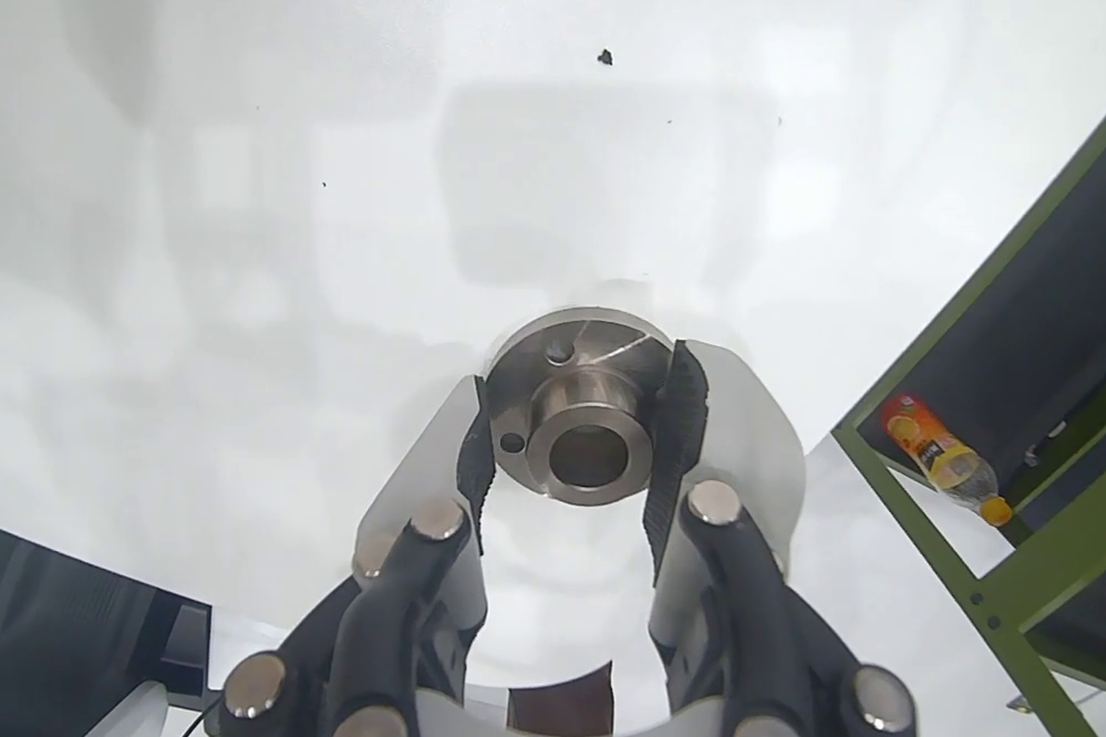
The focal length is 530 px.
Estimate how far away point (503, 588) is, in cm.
18.1
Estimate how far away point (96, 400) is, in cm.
14.4
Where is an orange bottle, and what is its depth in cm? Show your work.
Location: (938, 455)
Endpoints: (884, 404), (1007, 519)
Apparent size = sqrt((1007 - 884)^2 + (519 - 404)^2) = 168 px
True size: about 20.8 cm
Distance from the camera = focal length * true size / apparent size = 530 * 20.8 / 168 = 65.6 cm
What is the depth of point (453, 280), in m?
0.126
